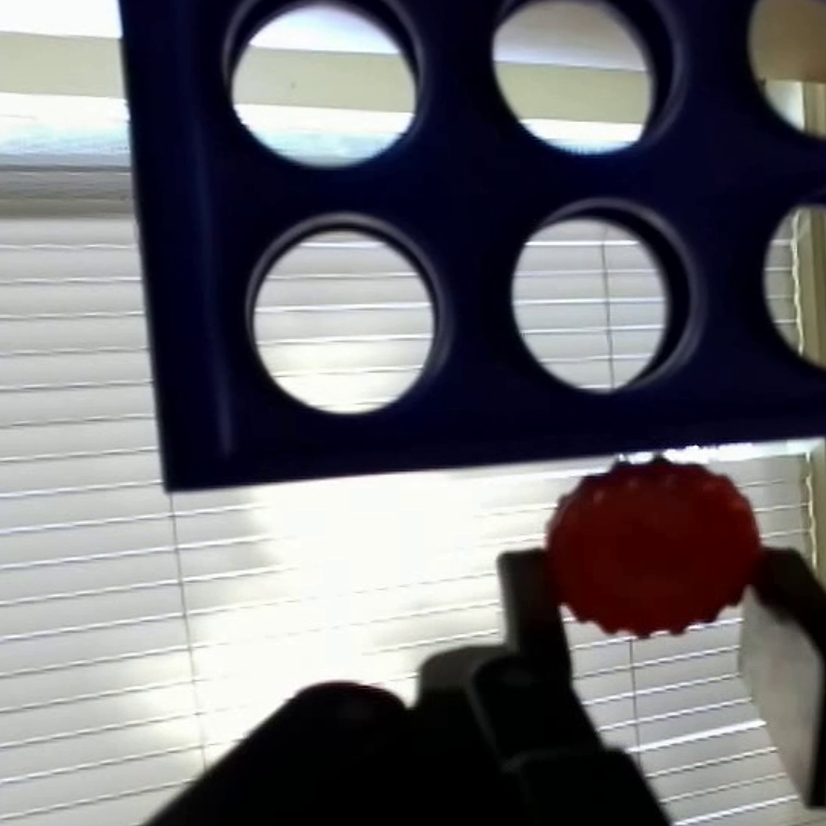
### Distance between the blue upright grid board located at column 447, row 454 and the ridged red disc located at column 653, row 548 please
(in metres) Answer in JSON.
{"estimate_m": 0.031}

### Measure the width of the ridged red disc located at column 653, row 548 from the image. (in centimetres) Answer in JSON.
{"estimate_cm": 3.0}

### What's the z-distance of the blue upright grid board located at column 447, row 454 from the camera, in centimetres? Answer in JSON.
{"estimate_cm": 15.4}

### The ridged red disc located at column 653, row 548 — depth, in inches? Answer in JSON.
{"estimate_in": 6.1}

